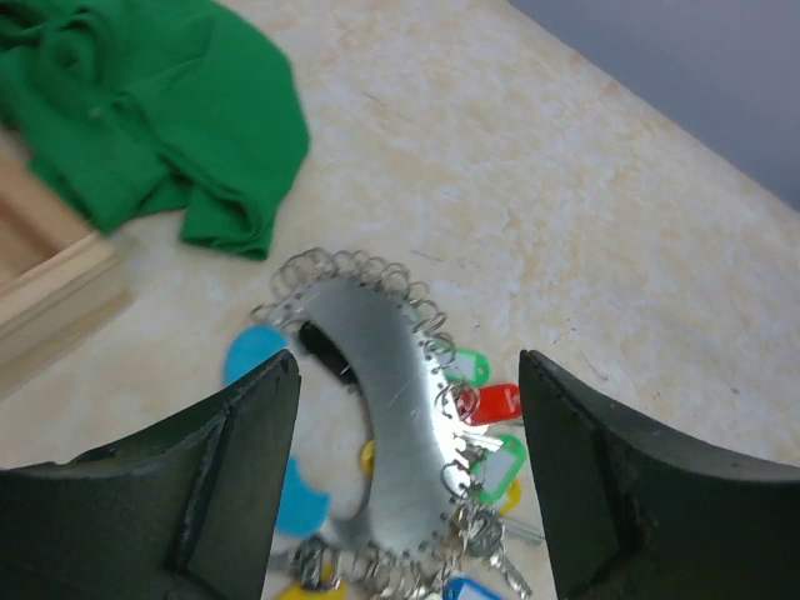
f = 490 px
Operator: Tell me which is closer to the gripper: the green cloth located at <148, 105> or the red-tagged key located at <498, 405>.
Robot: red-tagged key
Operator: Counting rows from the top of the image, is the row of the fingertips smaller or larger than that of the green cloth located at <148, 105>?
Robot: larger
